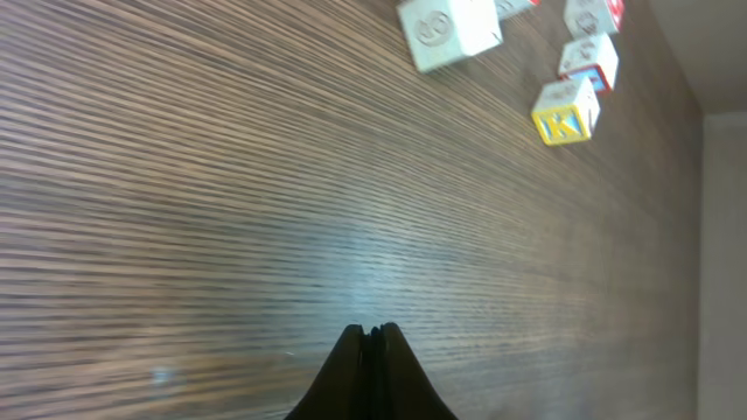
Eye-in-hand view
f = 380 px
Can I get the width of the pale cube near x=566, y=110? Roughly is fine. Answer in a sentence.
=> The breadth of the pale cube near x=566, y=110 is about 4 cm.
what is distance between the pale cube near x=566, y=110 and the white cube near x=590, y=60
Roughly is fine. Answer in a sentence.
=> The estimated distance from the white cube near x=590, y=60 to the pale cube near x=566, y=110 is 5 cm.
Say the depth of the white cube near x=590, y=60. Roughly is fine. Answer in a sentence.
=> The camera is separated from the white cube near x=590, y=60 by 26 cm.
